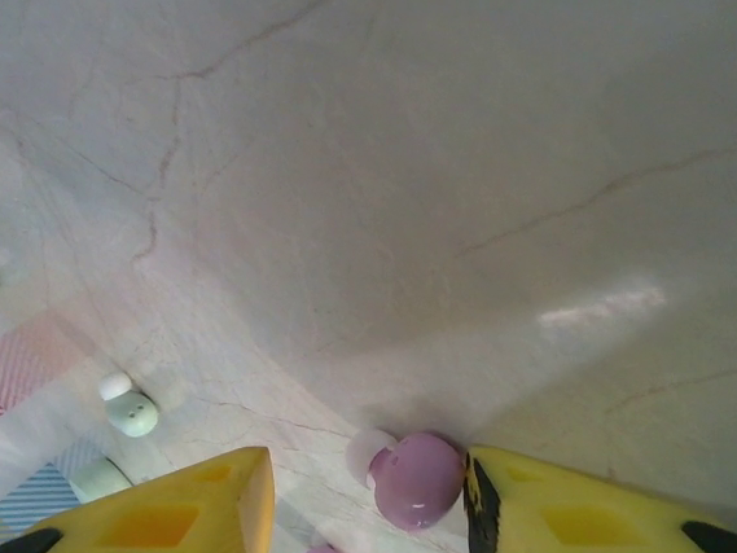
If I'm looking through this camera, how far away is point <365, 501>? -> 0.131 meters
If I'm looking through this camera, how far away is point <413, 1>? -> 0.055 meters
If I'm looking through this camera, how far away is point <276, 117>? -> 0.076 meters
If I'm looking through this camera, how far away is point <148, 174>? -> 0.106 meters
